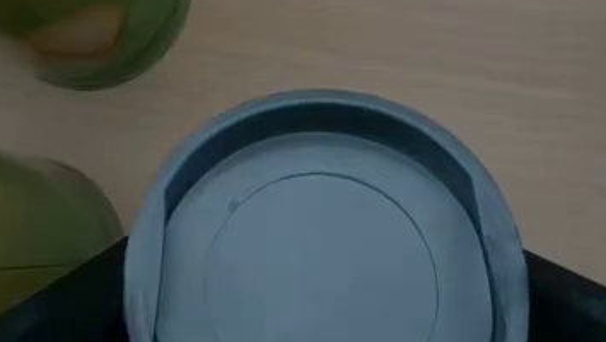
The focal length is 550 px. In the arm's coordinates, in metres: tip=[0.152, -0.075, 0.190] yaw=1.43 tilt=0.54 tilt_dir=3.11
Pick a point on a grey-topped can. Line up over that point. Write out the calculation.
Grey-topped can: pixel (325, 296)
Going straight down, the gripper lands at: (321, 262)
Offset right in the picture ≈ 0.001 m
Offset up in the picture ≈ -0.005 m
Picture right, in the arm's axes = (cos(yaw), sin(yaw)) = (cos(1.43), sin(1.43)) = (0.140, 0.990)
Picture up, in the arm's axes = (-sin(yaw), cos(yaw)) = (-0.990, 0.140)
Move = offset right × picture right + offset up × picture up = 0.001 × (0.140, 0.990) + (-0.005) × (-0.990, 0.140) = (0.005, 0.000) m
Target = tip + move = (0.152, -0.075) + (0.005, 0.000) = (0.157, -0.075) m
Length of the move = √(0.005² + 0.000²) = 0.005 m
Lined up already (within 0.02 m)? 0.005 < 0.02, so yes
